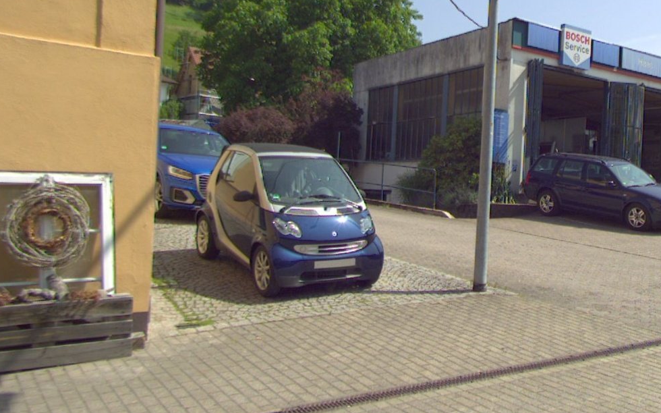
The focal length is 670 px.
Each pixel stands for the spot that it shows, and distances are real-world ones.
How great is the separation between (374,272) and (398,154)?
55.6 feet

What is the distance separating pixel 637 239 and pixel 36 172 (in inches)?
418

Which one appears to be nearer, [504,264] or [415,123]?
[504,264]

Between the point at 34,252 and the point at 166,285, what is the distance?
239 cm

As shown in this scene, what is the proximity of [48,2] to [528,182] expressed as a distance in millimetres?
12831

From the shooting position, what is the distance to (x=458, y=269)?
362 inches

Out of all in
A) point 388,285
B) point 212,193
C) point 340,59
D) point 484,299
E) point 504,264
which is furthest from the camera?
point 340,59

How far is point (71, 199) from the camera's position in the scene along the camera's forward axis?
567cm

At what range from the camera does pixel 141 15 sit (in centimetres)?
603

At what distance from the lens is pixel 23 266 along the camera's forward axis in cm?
567

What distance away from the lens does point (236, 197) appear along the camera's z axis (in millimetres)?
7981

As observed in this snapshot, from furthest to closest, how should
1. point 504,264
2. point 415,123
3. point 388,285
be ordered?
1. point 415,123
2. point 504,264
3. point 388,285

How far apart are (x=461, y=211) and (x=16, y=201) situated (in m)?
14.1

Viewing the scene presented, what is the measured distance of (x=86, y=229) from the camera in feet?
18.9

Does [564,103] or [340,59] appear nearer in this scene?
[564,103]

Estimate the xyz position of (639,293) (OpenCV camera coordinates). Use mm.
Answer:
(3932, 1071, 8037)

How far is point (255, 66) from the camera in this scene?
52.4 metres

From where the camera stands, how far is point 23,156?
5.68 m

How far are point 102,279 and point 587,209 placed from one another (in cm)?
1198

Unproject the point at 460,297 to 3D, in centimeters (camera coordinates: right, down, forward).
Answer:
(146, 99, 743)

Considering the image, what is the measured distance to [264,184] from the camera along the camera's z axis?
7.85 metres

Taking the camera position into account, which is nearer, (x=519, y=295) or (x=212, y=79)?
(x=519, y=295)

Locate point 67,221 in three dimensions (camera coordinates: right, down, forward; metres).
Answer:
(-1.99, 0.11, 5.62)
